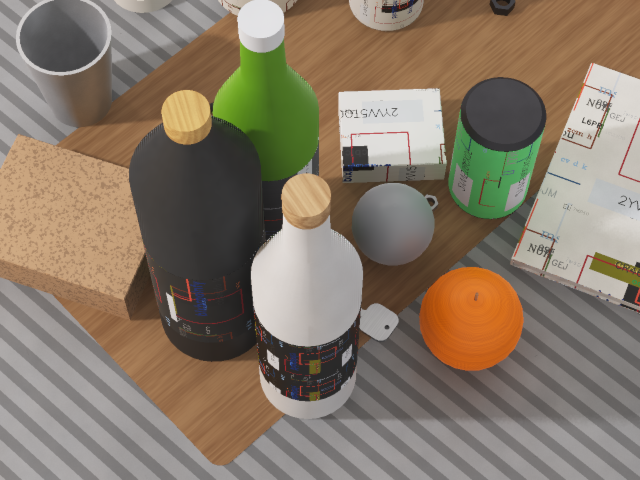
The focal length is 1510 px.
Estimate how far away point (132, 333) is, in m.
1.202
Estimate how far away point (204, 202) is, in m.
0.971
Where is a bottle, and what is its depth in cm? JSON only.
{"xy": [200, 226], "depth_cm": 98.1}
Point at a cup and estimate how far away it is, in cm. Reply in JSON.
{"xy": [65, 49], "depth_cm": 127.3}
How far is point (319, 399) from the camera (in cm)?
113.4
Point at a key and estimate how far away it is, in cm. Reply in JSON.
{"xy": [378, 322], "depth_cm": 120.3}
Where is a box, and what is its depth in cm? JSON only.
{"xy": [70, 227], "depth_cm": 119.6}
